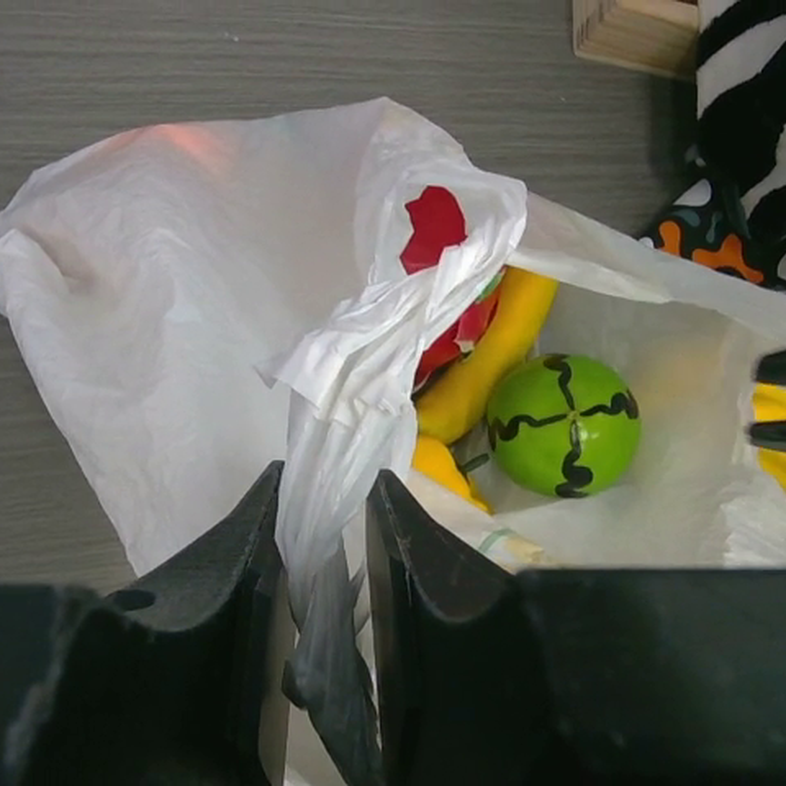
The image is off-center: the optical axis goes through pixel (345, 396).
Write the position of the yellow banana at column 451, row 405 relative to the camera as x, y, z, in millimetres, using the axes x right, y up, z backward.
(62, -5, -376)
